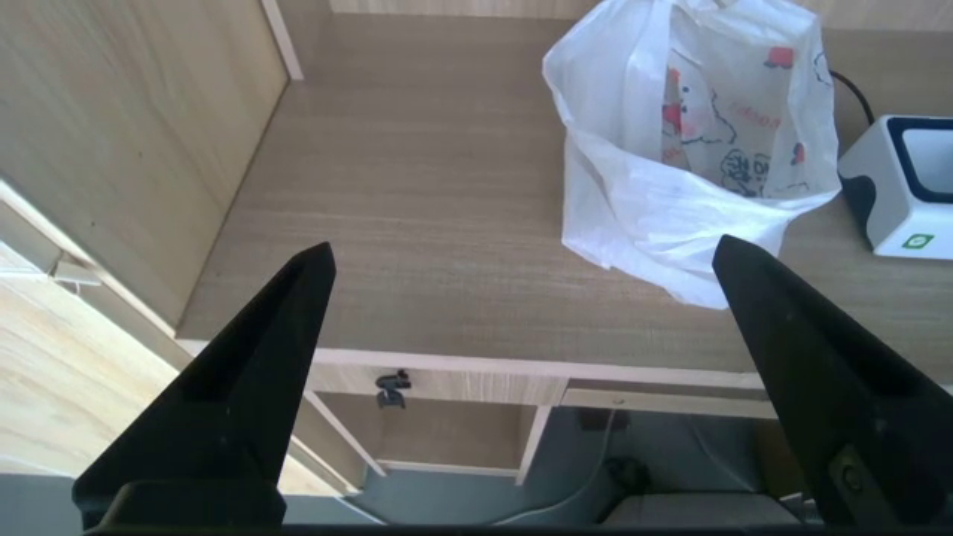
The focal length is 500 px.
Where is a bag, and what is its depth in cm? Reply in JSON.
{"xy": [690, 79], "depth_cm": 49.9}
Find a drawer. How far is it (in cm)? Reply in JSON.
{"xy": [465, 386], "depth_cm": 45.6}
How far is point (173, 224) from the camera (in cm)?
37.1
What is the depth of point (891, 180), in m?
0.391
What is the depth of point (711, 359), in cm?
35.9
